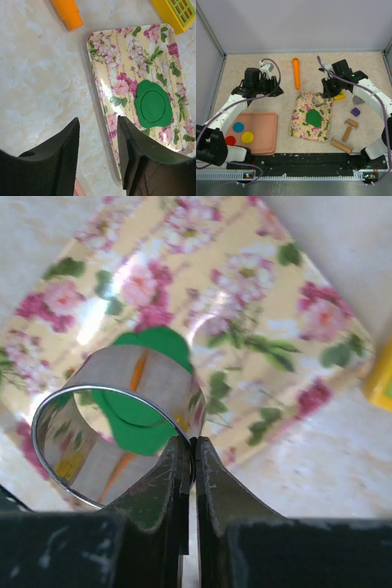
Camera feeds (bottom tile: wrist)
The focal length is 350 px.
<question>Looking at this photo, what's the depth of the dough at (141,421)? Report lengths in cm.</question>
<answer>~30.1 centimetres.</answer>
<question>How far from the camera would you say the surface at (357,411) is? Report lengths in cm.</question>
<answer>~26.3 centimetres.</answer>
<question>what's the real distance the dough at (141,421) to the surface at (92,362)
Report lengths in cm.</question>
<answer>~16.1 centimetres.</answer>
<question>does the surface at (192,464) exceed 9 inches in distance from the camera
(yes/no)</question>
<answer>No.</answer>
